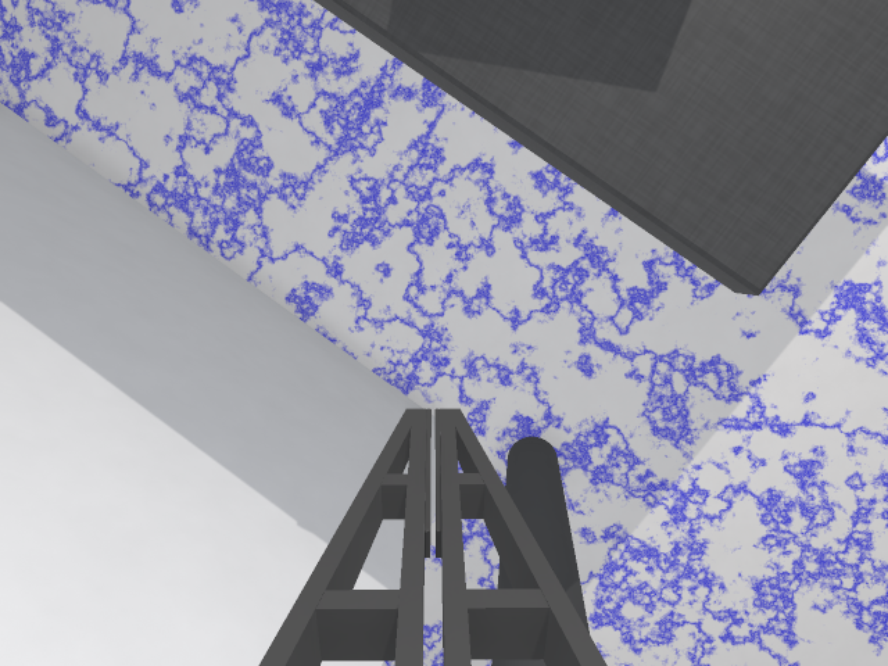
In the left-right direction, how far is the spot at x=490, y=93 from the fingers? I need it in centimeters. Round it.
right by 2 centimeters
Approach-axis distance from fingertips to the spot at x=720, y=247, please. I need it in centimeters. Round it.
11 centimeters
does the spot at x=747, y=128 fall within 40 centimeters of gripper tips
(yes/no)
yes
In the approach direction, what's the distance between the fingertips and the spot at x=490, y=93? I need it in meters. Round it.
0.14 meters
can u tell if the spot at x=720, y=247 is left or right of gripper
right
